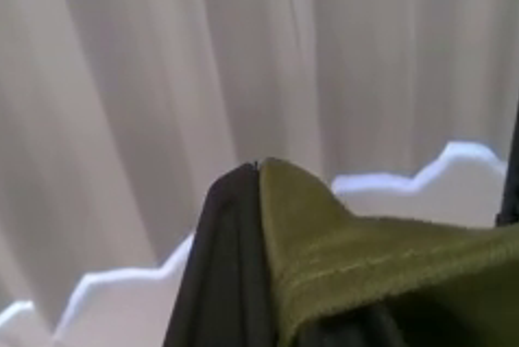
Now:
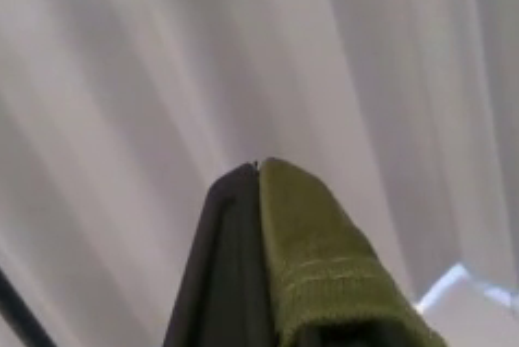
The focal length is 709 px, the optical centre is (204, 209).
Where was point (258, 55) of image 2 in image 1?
out of view
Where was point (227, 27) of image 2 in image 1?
out of view
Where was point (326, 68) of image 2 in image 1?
[46, 10]
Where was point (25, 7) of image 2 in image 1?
out of view
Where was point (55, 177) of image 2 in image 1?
out of view
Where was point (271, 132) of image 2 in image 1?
out of view
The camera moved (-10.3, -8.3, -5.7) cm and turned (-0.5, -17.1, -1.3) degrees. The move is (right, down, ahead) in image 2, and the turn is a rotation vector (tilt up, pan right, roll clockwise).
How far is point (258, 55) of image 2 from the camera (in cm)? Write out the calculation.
Match in image 1: out of view, so can't triangulate
Depth ~ 113.2 cm
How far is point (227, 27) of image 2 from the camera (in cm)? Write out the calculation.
Match in image 1: out of view, so can't triangulate
Depth ~ 109.6 cm
